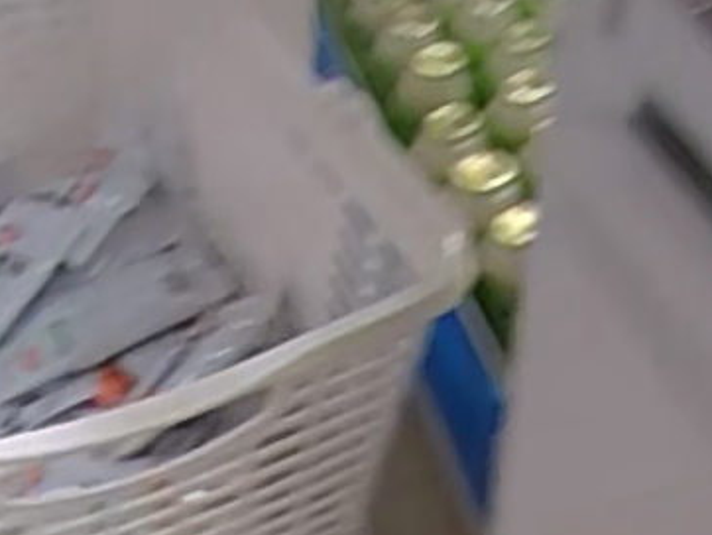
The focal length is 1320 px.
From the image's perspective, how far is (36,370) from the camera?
0.722 metres

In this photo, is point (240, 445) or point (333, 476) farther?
point (333, 476)

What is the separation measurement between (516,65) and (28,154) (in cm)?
31.1

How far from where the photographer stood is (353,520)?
0.623m

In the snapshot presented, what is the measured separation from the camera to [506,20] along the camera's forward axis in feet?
2.405

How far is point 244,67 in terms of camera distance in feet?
2.313

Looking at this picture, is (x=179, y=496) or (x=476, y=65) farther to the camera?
(x=476, y=65)

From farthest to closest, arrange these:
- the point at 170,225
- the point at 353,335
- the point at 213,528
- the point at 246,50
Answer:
1. the point at 170,225
2. the point at 246,50
3. the point at 213,528
4. the point at 353,335

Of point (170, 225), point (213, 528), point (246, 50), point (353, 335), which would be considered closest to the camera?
point (353, 335)

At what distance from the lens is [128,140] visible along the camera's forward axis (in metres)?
0.780

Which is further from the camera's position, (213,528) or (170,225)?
(170,225)

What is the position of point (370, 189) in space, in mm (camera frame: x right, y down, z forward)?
(7, -36, 602)

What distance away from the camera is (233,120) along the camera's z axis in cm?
73.2

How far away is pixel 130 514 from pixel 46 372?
0.694 ft

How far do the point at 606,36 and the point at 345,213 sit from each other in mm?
233

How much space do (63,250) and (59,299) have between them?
3.1 centimetres

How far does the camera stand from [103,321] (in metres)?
0.726

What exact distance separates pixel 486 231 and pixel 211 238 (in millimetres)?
194

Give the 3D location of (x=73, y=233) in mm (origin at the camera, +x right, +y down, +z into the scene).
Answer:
(-162, -20, 753)

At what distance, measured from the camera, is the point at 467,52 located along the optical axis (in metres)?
0.718

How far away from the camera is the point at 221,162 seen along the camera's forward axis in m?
0.751

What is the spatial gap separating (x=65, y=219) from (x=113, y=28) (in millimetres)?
130

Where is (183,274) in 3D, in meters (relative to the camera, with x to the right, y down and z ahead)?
(-0.097, 0.004, 0.740)
